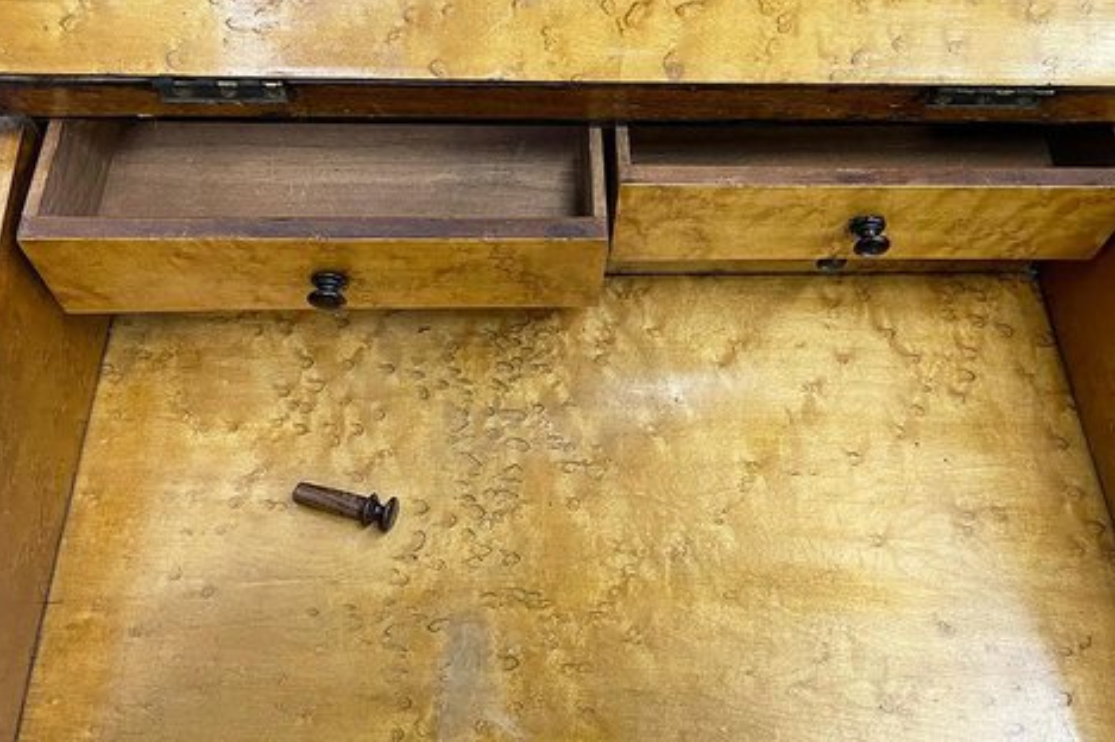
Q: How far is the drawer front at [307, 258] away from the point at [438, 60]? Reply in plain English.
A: From the drawer front at [307, 258] to the point at [438, 60] it is 9.8 cm.
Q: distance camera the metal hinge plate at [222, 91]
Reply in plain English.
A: From the viewpoint of this photo, the metal hinge plate at [222, 91] is 69.5 cm away.
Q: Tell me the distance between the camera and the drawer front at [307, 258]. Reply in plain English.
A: The z-distance from the camera to the drawer front at [307, 258] is 71.3 cm.
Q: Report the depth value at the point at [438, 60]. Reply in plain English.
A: Along the camera's viewing axis, the point at [438, 60] is 69.4 cm out.
